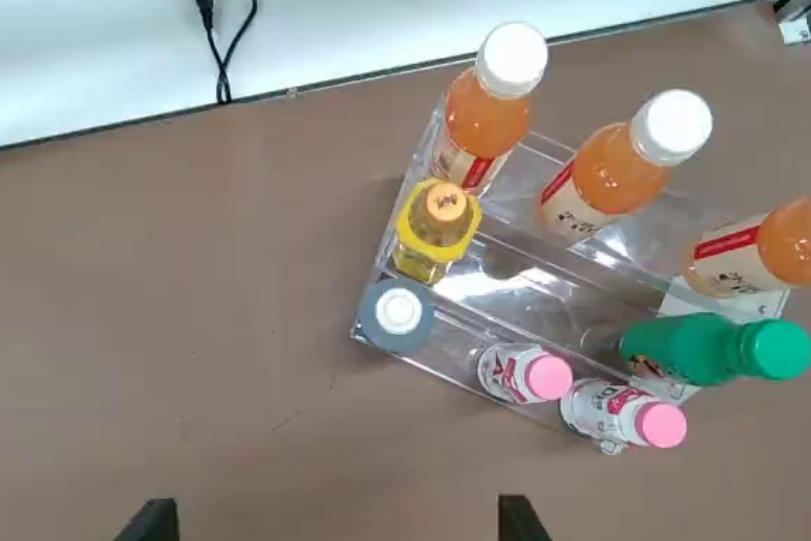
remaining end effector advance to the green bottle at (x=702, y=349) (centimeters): 30
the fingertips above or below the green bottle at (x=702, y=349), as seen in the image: below
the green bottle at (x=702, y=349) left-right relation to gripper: right
